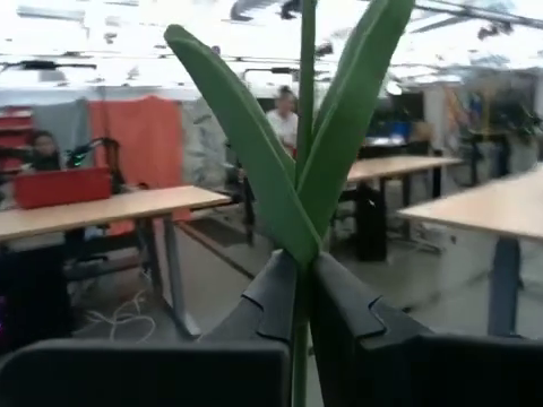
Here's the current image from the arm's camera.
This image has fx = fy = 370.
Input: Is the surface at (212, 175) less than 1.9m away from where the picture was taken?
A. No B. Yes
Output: A. No
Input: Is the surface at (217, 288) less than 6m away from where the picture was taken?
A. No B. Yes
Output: B. Yes
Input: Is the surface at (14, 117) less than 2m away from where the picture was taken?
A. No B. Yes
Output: A. No
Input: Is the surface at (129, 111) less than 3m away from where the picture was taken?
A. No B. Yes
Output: A. No
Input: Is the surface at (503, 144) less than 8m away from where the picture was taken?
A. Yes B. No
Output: A. Yes
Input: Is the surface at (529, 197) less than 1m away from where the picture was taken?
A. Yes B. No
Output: B. No
